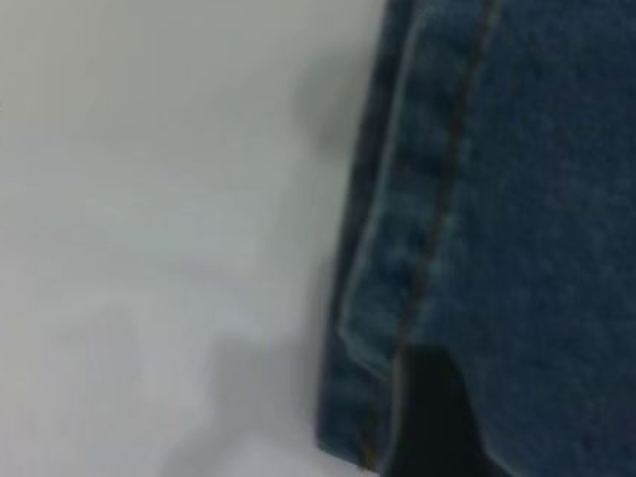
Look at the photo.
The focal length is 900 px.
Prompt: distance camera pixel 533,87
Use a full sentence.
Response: From the viewpoint of this photo, pixel 533,87 is 19.4 centimetres away.

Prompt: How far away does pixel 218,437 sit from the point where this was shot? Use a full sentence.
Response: Measured from the camera, pixel 218,437 is 21.7 centimetres away.

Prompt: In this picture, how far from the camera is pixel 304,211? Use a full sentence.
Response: The distance between the lens and pixel 304,211 is 21.4 centimetres.

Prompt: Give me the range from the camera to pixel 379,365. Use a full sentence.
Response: The depth at pixel 379,365 is 20.0 centimetres.

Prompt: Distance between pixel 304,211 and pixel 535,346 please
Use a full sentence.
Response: In the real scene, pixel 304,211 and pixel 535,346 are separated by 6.1 centimetres, point to point.

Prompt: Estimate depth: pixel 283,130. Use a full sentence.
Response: From where the picture was taken, pixel 283,130 is about 21.6 centimetres away.

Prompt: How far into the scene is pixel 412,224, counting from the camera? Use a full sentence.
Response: Pixel 412,224 sits 19.8 centimetres from the camera.

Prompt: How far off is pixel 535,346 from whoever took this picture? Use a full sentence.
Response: Measured from the camera, pixel 535,346 is 19.2 centimetres away.

